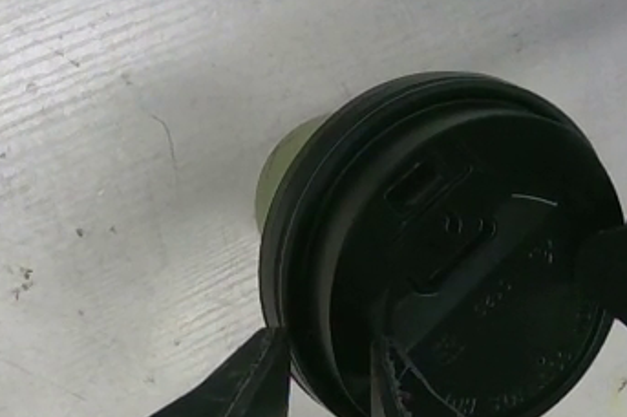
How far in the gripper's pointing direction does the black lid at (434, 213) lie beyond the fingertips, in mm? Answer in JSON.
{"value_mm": 23}

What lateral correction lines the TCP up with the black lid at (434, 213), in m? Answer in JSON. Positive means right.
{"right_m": 0.022}

